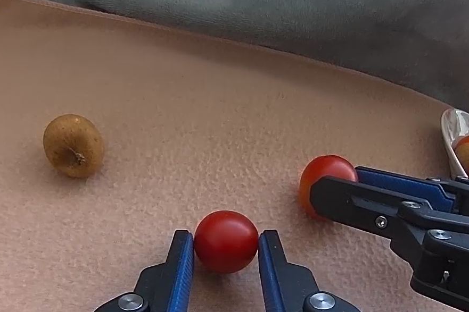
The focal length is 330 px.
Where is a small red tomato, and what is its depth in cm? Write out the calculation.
Pixel: (225, 235)
Edges: (226, 210), (226, 273)
Span in the image = 273 - 210 = 63 px
True span ~ 2.4 cm
Depth = focal length * true span / span in the image = 330 * 2.4 / 63 = 12.6 cm
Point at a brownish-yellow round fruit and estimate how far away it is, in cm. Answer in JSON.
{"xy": [74, 146], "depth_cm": 12.5}
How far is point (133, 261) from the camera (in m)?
0.12
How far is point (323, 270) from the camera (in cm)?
14.3
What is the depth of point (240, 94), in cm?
21.0
